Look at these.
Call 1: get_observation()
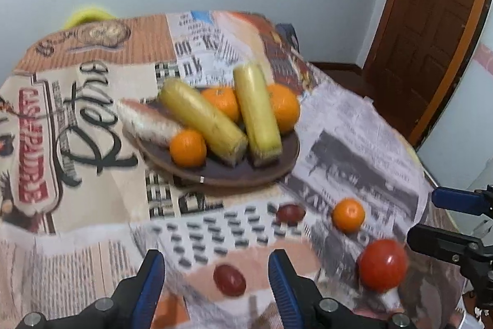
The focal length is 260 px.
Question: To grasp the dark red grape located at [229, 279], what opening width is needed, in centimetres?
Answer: Probably around 2.4 centimeters.

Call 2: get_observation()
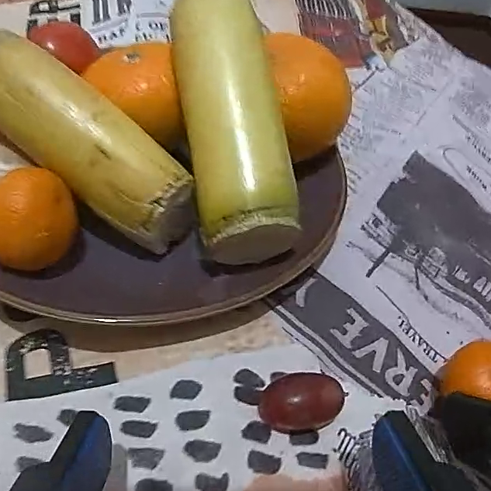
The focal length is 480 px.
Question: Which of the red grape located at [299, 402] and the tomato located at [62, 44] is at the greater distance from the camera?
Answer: The tomato is further away.

